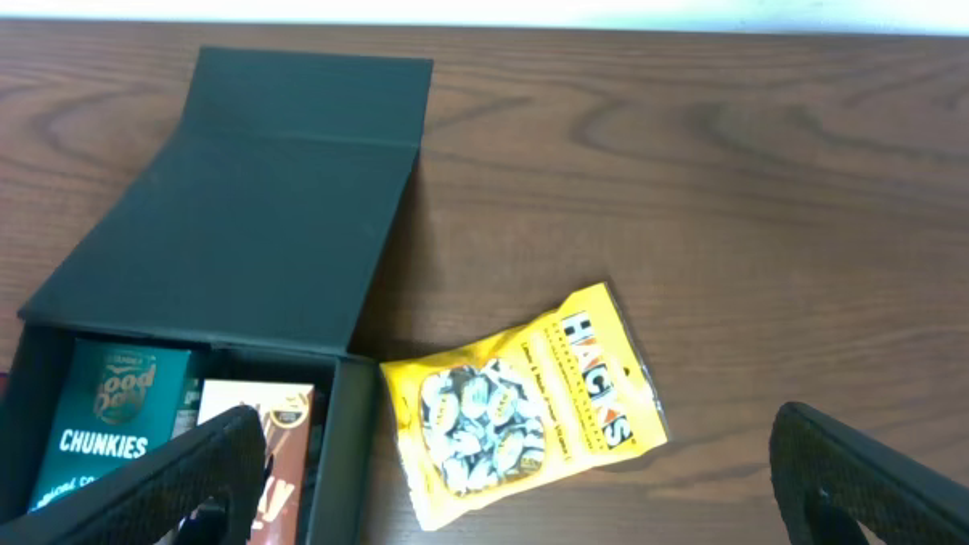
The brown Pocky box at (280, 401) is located 11.5 inches from the end effector's fingertips.
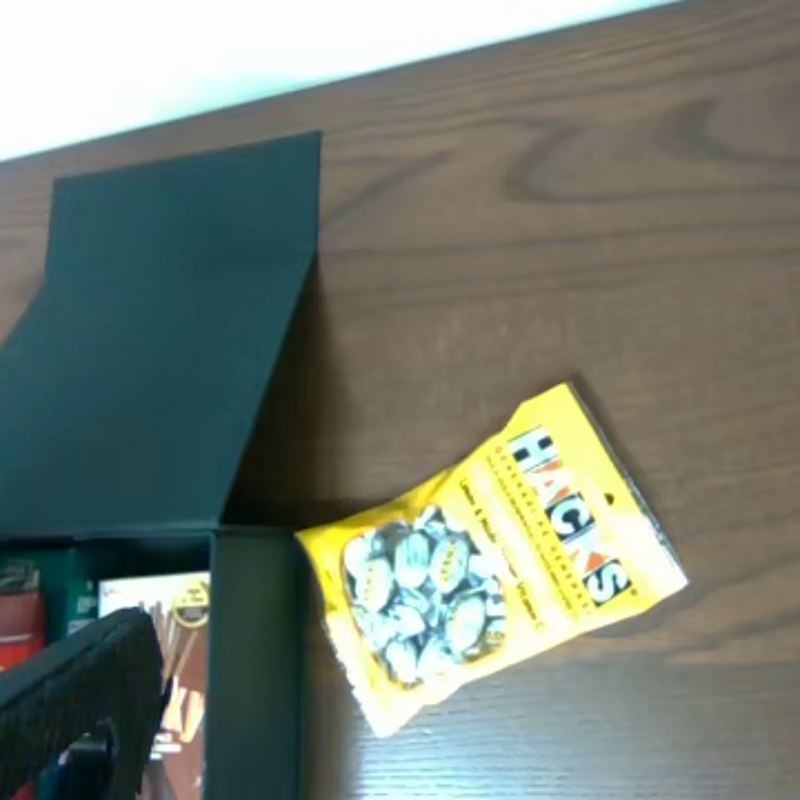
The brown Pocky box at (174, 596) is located 13.3 inches from the end effector's fingertips.
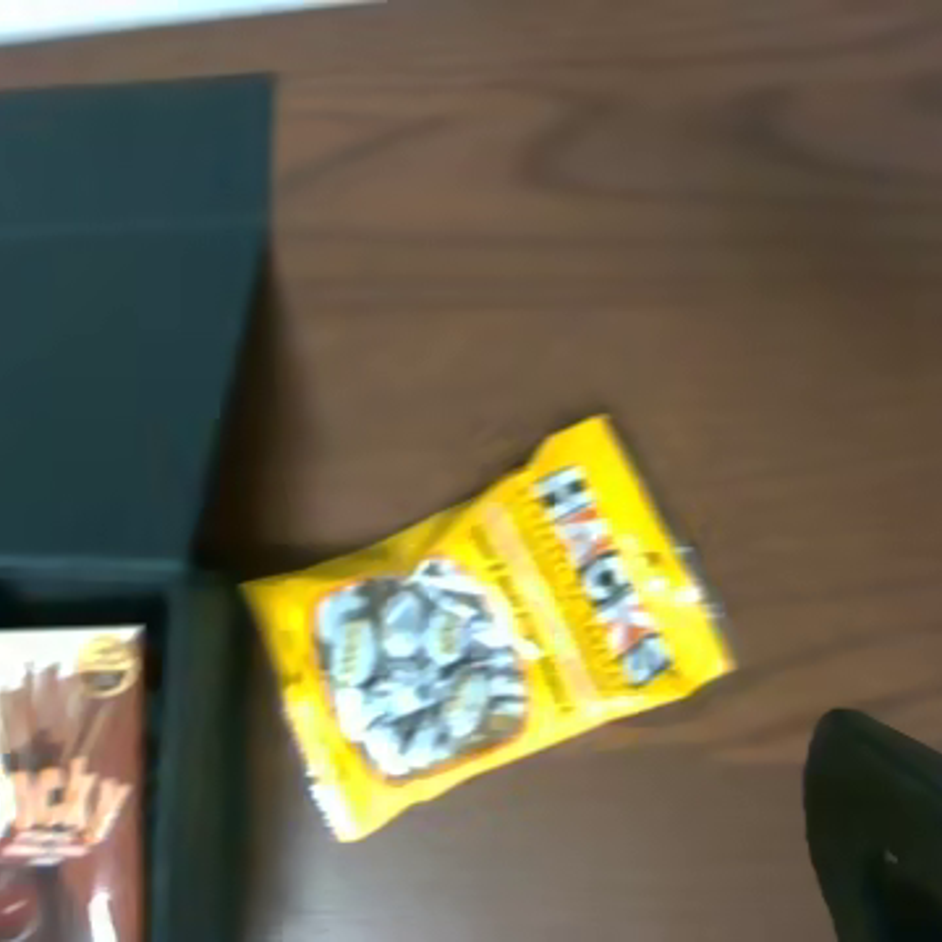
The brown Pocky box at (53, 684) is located 11.2 inches from the end effector's fingertips.
